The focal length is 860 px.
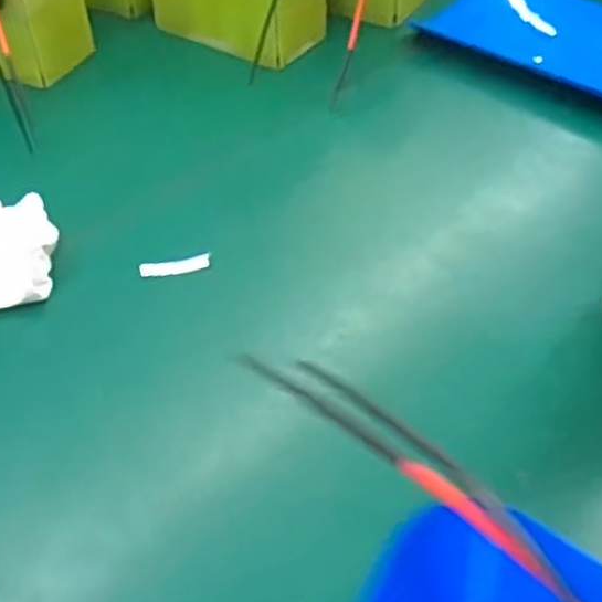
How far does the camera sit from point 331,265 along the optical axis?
584 mm

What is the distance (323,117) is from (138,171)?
0.154m

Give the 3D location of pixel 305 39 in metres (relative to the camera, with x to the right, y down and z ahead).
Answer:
(0.004, -0.223, 0.759)

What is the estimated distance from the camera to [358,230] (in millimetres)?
607

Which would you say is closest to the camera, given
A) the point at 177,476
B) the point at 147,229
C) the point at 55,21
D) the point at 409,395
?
the point at 177,476

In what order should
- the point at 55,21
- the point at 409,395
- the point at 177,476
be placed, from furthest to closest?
the point at 55,21 > the point at 409,395 > the point at 177,476

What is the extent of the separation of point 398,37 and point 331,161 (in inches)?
7.70

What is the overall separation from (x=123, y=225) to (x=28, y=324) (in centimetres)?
9.3

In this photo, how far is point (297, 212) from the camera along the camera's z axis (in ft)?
1.985

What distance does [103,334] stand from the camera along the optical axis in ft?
1.768

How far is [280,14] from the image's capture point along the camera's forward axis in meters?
0.722

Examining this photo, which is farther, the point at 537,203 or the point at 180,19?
the point at 180,19

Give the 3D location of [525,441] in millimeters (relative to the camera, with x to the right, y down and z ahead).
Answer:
(125, 79, 474)

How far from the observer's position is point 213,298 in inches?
21.75

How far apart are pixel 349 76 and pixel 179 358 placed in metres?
0.312

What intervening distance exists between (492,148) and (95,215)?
0.309m

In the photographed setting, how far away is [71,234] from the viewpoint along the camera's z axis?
1.903 feet

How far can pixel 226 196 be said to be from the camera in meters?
0.604

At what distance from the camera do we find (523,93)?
725 mm

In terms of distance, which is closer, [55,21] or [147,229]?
[147,229]

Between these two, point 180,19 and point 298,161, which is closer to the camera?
point 298,161

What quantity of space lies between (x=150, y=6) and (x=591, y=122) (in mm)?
401

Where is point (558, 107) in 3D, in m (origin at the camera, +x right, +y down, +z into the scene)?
(0.209, -0.156, 0.712)
